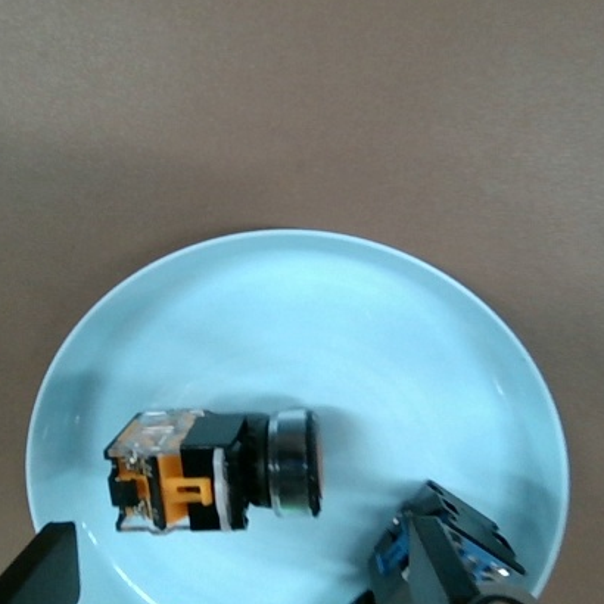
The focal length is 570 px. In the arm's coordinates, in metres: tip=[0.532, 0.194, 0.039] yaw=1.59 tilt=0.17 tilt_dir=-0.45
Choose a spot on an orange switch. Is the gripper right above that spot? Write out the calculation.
Orange switch: pixel (209, 472)
Going straight down, the gripper lands at: (254, 499)
Error right in the picture ≈ -0.013 m
Error up in the picture ≈ 0.012 m
Picture right, in the arm's axes = (cos(yaw), sin(yaw)) = (cos(1.59), sin(1.59)) = (-0.019, 1.000)
Picture up, in the arm's axes = (-sin(yaw), cos(yaw)) = (-1.000, -0.019)
Move = error right × picture right + error up × picture up = -0.013 × (-0.019, 1.000) + 0.012 × (-1.000, -0.019) = (-0.012, -0.013) m
New position = tip + move = (0.532, 0.194) + (-0.012, -0.013) = (0.520, 0.181) m
Distance to move = √((-0.012)² + (-0.013)²) = 0.018 m
Lined up (within 0.02 m)? 0.018 < 0.02, so yes
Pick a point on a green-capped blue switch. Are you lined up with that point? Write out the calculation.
Green-capped blue switch: pixel (391, 551)
Going straight down, the gripper lands at: (254, 499)
Error right in the picture ≈ 0.044 m
Error up in the picture ≈ -0.028 m
Picture right, in the arm's axes = (cos(yaw), sin(yaw)) = (cos(1.59), sin(1.59)) = (-0.019, 1.000)
Picture up, in the arm's axes = (-sin(yaw), cos(yaw)) = (-1.000, -0.019)
Move = error right × picture right + error up × picture up = 0.044 × (-0.019, 1.000) + (-0.028) × (-1.000, -0.019) = (0.027, 0.045) m
New position = tip + move = (0.532, 0.194) + (0.027, 0.045) = (0.559, 0.239) m
Distance to move = √(0.027² + 0.045²) = 0.052 m
Lined up (within 0.02 m)? 0.052 ≥ 0.02, so no
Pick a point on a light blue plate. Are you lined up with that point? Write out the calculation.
Light blue plate: pixel (293, 286)
Going straight down, the gripper lands at: (254, 499)
Error right in the picture ≈ 0.011 m
Error up in the picture ≈ 0.063 m
Picture right, in the arm's axes = (cos(yaw), sin(yaw)) = (cos(1.59), sin(1.59)) = (-0.019, 1.000)
Picture up, in the arm's axes = (-sin(yaw), cos(yaw)) = (-1.000, -0.019)
Move = error right × picture right + error up × picture up = 0.011 × (-0.019, 1.000) + 0.063 × (-1.000, -0.019) = (-0.063, 0.010) m
New position = tip + move = (0.532, 0.194) + (-0.063, 0.010) = (0.469, 0.204) m
Distance to move = √((-0.063)² + 0.010²) = 0.064 m
Lined up (within 0.02 m)? 0.064 ≥ 0.02, so no
